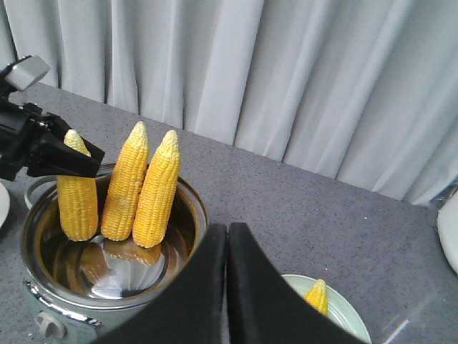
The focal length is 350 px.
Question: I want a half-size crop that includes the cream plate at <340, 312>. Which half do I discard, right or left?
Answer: Left.

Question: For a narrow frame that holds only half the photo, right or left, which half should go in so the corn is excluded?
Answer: Right.

